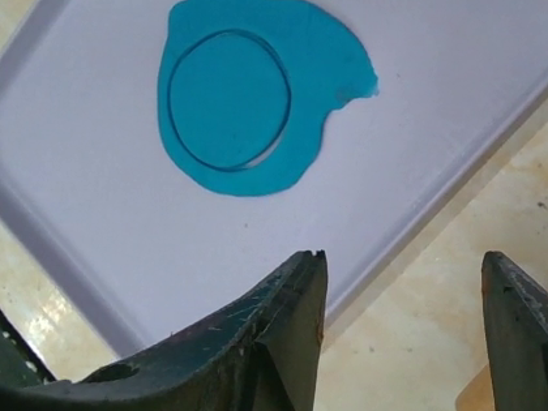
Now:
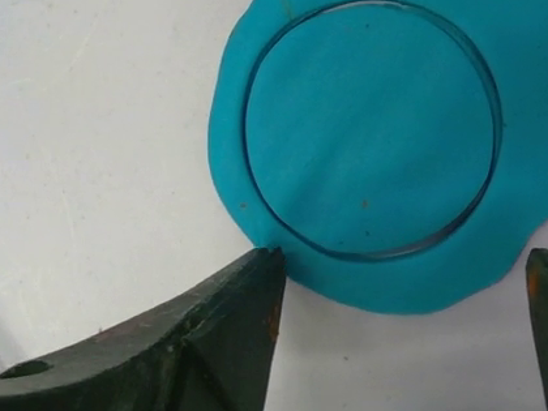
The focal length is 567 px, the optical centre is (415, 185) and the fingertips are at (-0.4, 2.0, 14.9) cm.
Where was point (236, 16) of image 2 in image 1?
[157, 69]
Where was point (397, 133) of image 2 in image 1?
[242, 91]
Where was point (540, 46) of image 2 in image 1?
[290, 19]
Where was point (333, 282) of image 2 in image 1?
[230, 186]
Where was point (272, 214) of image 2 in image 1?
[194, 158]
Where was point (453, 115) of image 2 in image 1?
[264, 72]
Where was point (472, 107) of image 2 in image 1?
[269, 68]
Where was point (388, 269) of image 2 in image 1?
[256, 169]
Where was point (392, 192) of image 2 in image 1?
[247, 122]
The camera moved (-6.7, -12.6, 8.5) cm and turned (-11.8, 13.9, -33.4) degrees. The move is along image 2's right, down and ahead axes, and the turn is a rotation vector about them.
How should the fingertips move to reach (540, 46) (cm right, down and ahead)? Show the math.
In image 1: (290, 19)
Lens distortion: small
Without the rotation = (290, 19) rotated by (11.8, -13.9, 33.4) degrees = (295, -222)
Parallax in y = -222 - 46 = -268 px
Pixels from centre = -222 - 185 = -407 px
Depth = (focal length × move down - pixels from centre × move ahead) / parallax = (567 × (-12.6) - (-407) × 8.5) / (-268) = (-7144.2 - (-3459.5)) / (-268) = -3684.7 / (-268) = 13.7 cm
Right of the camera = (x - centre x) × depth / focal length = (540 - 415) × 13.7 / 567 = 3.0 cm
Down from the camera = (y - centre y) × depth / focal length = (46 - 185) × 13.7 / 567 = -3.4 cm
Offset = (right, down, depth) - fingertips = (3.0, -3.4, 13.7) - (-0.4, 2.0, 14.9) = (3.4, -5.4, -1.2) cm
Between the fingers? no
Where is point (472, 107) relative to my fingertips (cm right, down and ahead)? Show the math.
In image 1: (269, 68)
Lens distortion: small
Without the rotation = (269, 68) rotated by (11.8, -13.9, 33.4) degrees = (243, -188)
Parallax in y = -188 - 107 = -295 px
Pixels from centre = -188 - 185 = -373 px
Depth = (focal length × move down - pixels from centre × move ahead) / parallax = (567 × (-12.6) - (-373) × 8.5) / (-295) = (-7144.2 - (-3170.5)) / (-295) = -3973.7 / (-295) = 13.5 cm
Right of the camera = (x - centre x) × depth / focal length = (472 - 415) × 13.5 / 567 = 1.4 cm
Down from the camera = (y - centre y) × depth / focal length = (107 - 185) × 13.5 / 567 = -1.9 cm
Offset = (right, down, depth) - fingertips = (1.4, -1.9, 13.5) - (-0.4, 2.0, 14.9) = (1.8, -3.9, -1.4) cm
Between the fingers? no
